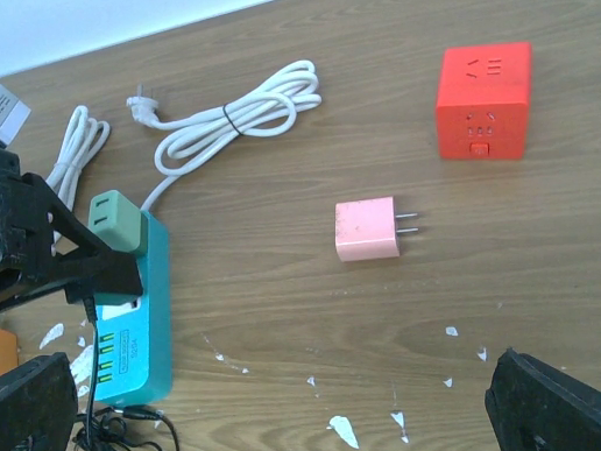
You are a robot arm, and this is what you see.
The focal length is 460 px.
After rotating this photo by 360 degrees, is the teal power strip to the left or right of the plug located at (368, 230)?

left

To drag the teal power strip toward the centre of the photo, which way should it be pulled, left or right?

right

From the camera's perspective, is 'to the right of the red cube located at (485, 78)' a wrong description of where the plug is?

yes

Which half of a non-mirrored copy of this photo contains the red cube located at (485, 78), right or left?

right

